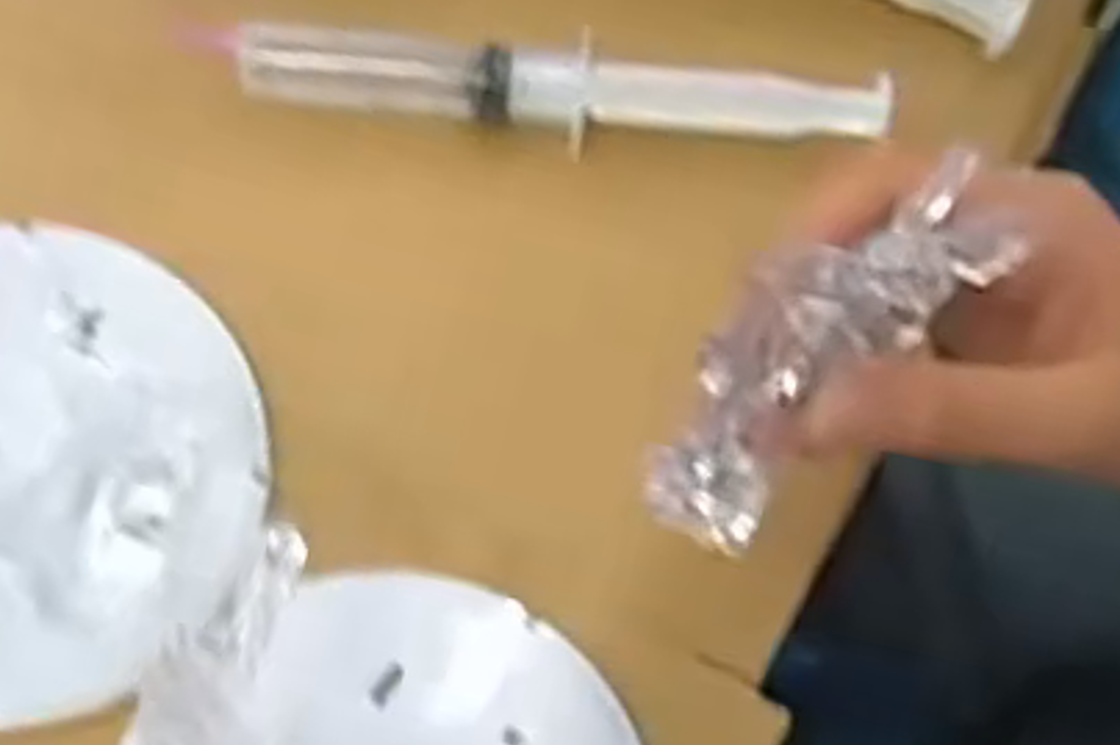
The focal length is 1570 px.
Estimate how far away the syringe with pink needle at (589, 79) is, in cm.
42.5
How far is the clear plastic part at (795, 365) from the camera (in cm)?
30.2
